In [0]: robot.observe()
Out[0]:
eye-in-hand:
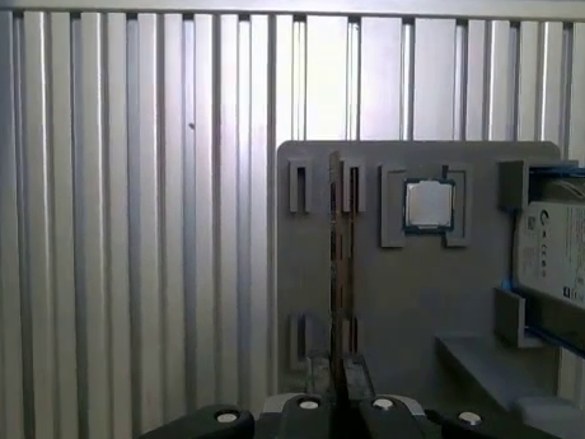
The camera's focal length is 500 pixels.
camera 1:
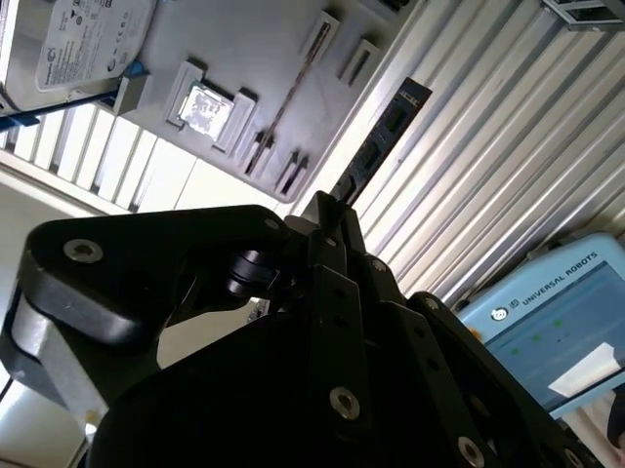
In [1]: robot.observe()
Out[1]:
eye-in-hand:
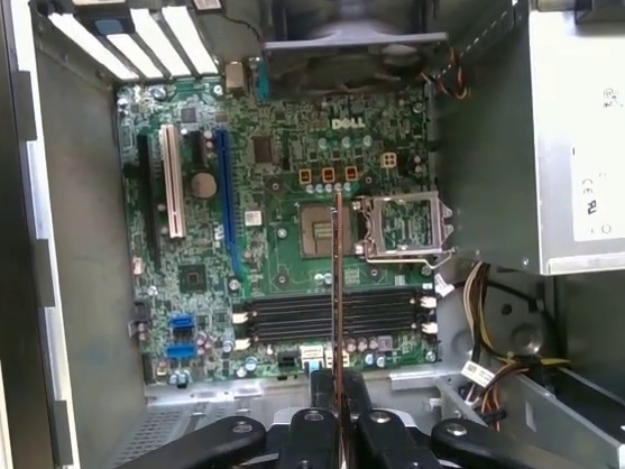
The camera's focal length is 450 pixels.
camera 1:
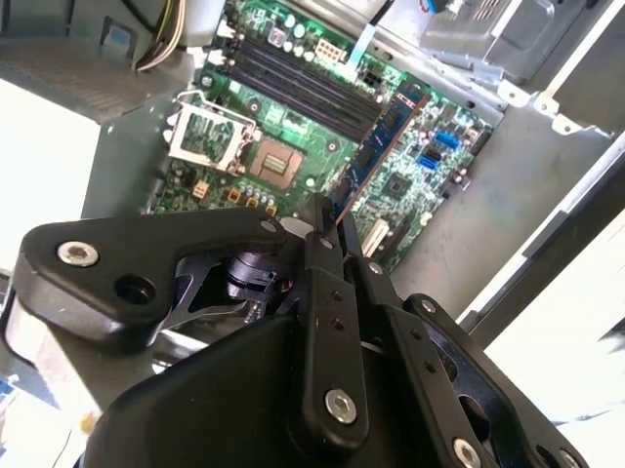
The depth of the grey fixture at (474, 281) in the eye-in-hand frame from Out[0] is 36.5 centimeters.
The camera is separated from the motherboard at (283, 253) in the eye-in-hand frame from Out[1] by 35.9 centimeters.
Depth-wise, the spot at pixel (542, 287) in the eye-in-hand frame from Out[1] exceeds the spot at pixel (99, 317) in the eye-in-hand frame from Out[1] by 8.3 centimeters.
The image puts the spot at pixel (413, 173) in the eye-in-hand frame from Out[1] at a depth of 35.8 centimeters.
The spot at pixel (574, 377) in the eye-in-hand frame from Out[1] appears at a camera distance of 31.9 centimeters.
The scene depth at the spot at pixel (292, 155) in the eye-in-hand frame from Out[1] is 35.6 centimeters.
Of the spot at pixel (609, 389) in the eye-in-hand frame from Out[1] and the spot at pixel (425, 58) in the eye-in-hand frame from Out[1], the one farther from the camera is the spot at pixel (609, 389) in the eye-in-hand frame from Out[1].
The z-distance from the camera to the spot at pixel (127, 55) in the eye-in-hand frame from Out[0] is 35.8 centimeters.
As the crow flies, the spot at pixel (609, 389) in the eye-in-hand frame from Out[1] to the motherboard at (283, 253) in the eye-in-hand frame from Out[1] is 25.2 centimeters.
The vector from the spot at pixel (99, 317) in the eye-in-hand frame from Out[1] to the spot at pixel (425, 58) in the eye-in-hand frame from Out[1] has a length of 26.2 centimeters.
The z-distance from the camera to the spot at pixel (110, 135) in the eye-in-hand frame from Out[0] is 36.0 centimeters.
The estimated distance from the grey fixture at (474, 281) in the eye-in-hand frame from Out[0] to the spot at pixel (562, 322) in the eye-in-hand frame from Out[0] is 7.3 centimeters.
